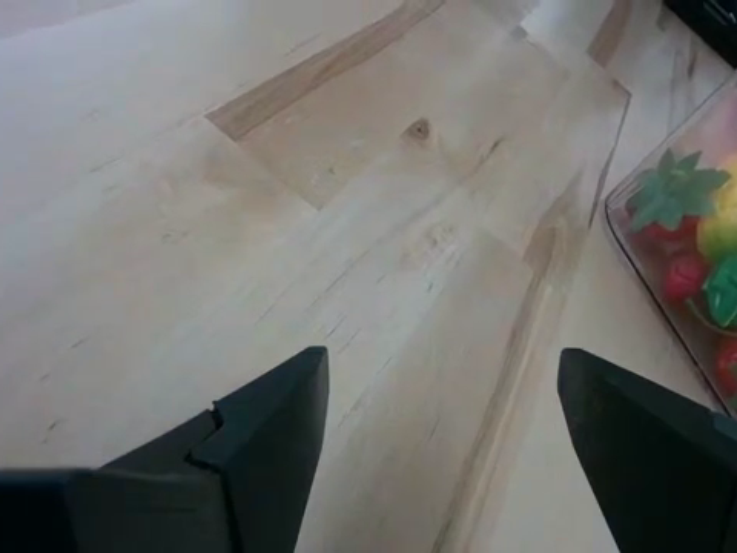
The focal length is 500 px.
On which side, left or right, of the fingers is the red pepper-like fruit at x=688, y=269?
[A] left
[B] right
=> B
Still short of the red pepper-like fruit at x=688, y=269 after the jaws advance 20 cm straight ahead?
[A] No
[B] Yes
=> A
